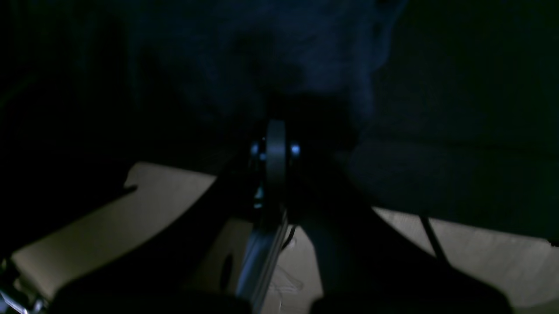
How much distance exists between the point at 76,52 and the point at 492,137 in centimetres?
26.2

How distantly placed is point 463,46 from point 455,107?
0.030 meters

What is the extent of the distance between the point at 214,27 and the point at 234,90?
3.6cm

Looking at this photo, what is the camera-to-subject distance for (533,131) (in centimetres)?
12.4

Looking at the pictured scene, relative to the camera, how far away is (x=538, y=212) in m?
0.141

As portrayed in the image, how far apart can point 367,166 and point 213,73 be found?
0.112 metres

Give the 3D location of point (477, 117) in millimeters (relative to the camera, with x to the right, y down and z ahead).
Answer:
(105, -22, 127)

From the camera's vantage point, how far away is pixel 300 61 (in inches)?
5.19

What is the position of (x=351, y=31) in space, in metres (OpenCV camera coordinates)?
(0.036, -0.064, 0.120)

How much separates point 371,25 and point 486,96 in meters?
0.070

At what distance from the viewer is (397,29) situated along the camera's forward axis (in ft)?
0.390

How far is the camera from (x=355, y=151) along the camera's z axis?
0.498ft

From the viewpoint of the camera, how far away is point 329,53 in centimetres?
12.7

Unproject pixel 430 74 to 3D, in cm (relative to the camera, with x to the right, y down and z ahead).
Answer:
(7.8, -4.3, 12.4)

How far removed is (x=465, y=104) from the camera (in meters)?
0.126

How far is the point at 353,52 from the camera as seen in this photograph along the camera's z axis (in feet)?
0.410

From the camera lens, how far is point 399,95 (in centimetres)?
13.2

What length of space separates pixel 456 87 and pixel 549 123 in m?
0.051
